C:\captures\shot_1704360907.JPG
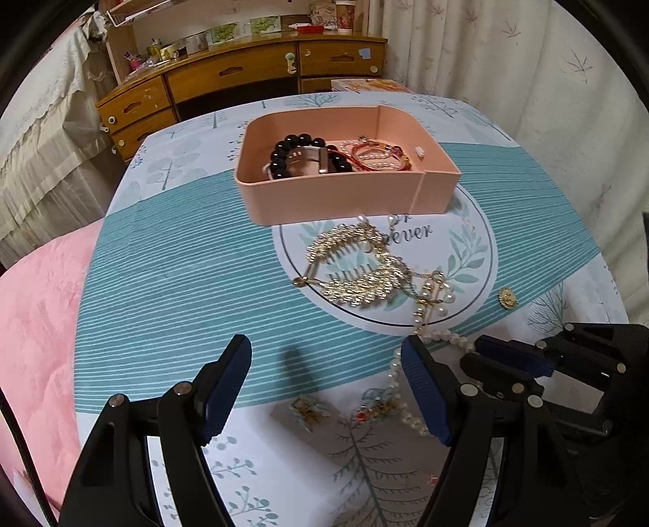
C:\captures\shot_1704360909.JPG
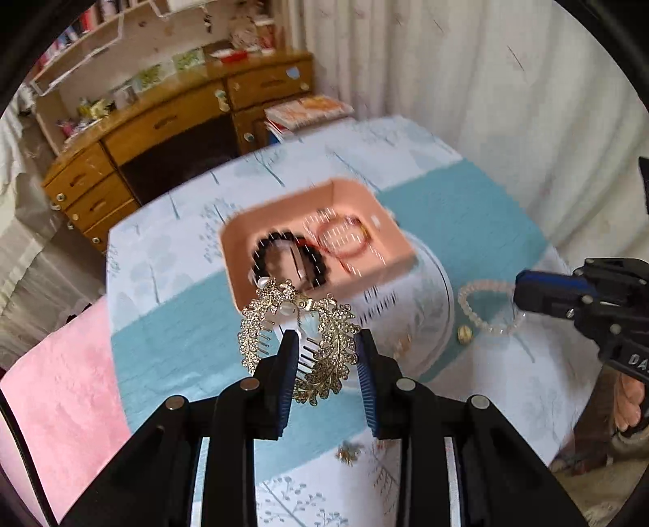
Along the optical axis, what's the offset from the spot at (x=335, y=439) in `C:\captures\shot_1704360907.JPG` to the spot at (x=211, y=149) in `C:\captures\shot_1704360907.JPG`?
14.6 cm

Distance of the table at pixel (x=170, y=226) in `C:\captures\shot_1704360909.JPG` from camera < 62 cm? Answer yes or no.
yes

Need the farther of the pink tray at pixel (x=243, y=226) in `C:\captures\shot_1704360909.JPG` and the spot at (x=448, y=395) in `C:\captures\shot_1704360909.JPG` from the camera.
the pink tray at pixel (x=243, y=226) in `C:\captures\shot_1704360909.JPG`

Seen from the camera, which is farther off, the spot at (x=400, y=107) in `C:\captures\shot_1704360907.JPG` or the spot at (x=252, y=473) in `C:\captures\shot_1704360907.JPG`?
the spot at (x=400, y=107) in `C:\captures\shot_1704360907.JPG`

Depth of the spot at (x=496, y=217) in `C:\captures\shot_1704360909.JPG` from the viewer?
32.2 cm

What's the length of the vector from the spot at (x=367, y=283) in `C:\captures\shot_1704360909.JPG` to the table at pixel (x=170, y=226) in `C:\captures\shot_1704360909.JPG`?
29.9 cm

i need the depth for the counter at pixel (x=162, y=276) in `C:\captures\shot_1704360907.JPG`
18.0 cm

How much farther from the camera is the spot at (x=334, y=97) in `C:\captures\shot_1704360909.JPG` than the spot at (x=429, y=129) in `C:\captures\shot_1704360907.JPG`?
51.1 cm

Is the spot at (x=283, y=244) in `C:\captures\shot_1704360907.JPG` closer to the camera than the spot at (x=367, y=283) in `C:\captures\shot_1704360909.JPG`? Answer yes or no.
yes

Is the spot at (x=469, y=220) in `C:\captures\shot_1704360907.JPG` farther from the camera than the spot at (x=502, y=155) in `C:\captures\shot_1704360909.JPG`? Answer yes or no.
no

